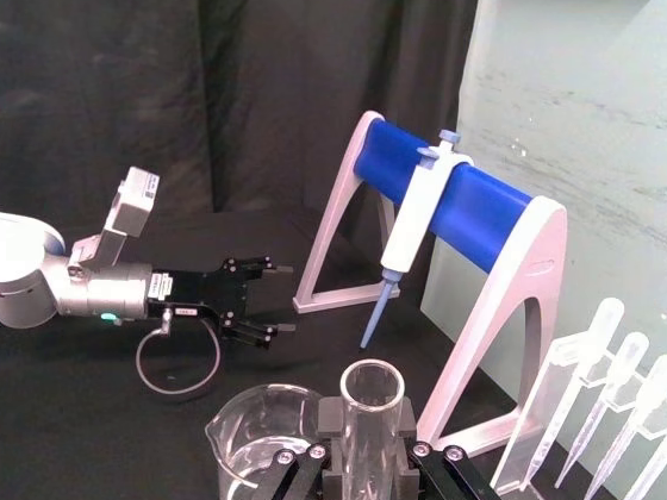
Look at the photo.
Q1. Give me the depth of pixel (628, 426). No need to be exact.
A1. 12 inches.

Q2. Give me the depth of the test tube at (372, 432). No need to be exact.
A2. 5 inches.

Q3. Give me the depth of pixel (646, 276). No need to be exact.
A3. 26 inches.

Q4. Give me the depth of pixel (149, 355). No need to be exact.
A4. 22 inches.

